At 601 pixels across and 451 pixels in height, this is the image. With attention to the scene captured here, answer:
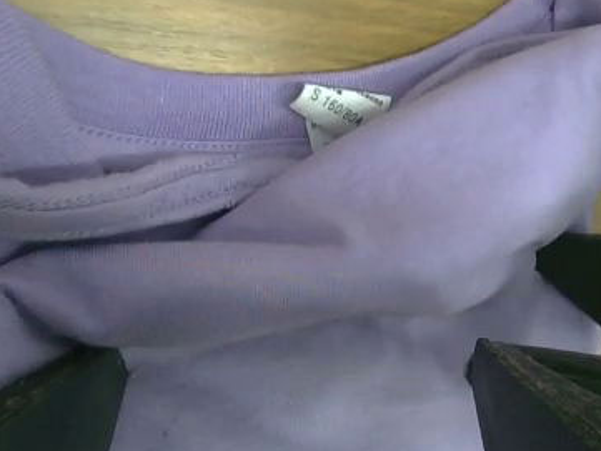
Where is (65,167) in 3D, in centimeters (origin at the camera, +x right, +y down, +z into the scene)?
(-4.7, -1.1, 13.3)

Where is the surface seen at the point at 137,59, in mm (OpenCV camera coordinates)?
(-35, -35, 143)

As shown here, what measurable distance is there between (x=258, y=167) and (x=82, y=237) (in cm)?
4.6

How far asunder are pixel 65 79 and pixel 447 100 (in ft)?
0.29

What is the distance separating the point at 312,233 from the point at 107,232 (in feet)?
0.14

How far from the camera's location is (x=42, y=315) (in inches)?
4.90

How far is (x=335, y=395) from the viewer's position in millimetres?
177

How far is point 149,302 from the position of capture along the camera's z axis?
0.421 ft

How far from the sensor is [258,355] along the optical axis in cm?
16.5

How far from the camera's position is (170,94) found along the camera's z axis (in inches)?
5.84

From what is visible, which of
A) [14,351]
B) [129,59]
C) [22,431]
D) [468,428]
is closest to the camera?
[22,431]

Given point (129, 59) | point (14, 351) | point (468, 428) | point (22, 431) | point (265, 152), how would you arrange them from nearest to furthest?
point (22, 431) → point (14, 351) → point (129, 59) → point (265, 152) → point (468, 428)

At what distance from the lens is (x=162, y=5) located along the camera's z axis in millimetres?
144

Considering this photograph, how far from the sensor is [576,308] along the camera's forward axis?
239mm

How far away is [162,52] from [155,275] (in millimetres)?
50

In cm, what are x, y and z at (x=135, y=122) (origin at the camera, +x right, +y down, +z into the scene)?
(-3.6, -2.2, 14.4)

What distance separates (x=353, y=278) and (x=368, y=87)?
6.0 centimetres

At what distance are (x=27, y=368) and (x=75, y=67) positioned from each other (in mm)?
60

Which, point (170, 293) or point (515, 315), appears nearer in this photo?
point (170, 293)

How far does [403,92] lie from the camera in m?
0.18

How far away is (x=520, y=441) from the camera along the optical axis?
11.1 cm

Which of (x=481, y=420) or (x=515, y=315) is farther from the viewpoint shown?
(x=515, y=315)
